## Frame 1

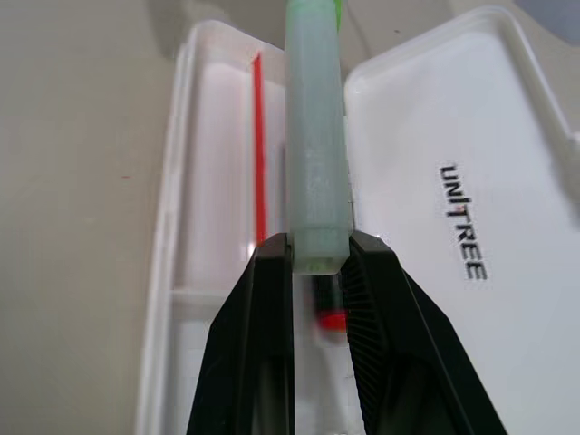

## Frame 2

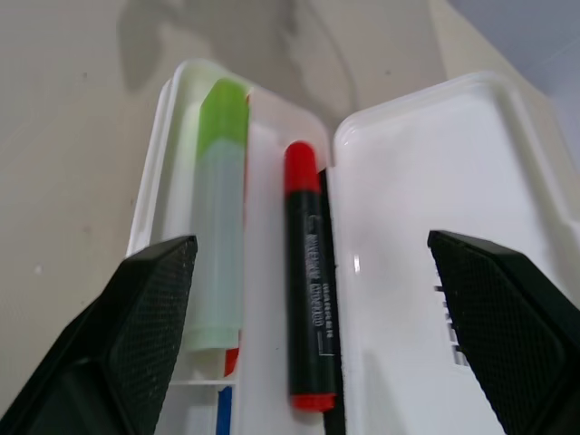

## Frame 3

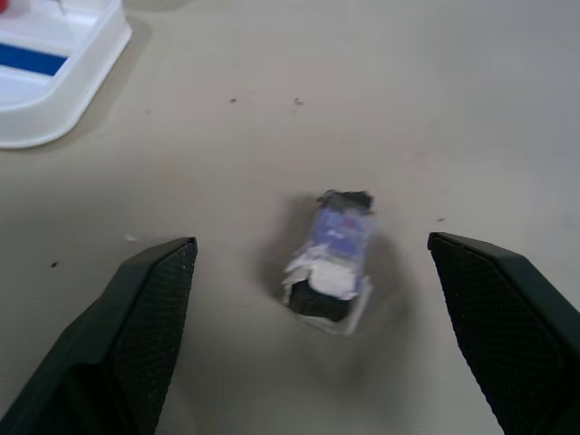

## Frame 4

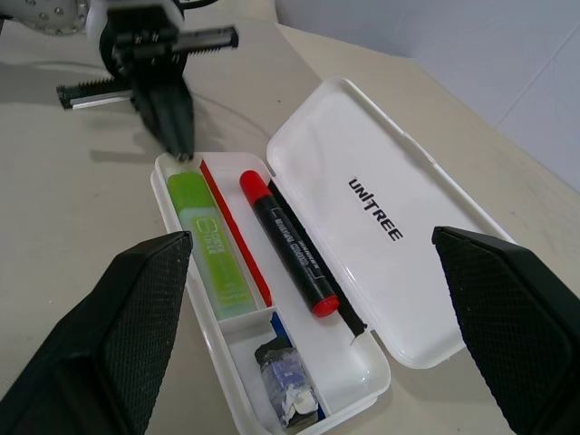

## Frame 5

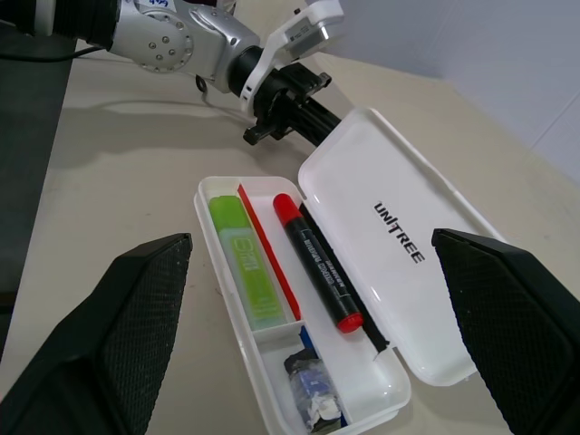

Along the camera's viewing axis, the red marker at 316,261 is 0.249 m out.
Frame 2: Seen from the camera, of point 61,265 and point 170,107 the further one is point 170,107.
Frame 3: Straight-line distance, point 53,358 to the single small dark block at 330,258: 0.061 m.
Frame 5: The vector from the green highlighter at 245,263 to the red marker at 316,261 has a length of 0.049 m.
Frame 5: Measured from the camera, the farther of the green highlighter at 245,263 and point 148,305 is the green highlighter at 245,263.
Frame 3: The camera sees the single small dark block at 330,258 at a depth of 0.091 m.
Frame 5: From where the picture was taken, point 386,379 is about 0.217 m away.
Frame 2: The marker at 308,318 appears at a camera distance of 0.140 m.
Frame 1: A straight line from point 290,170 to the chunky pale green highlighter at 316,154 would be 0.008 m long.
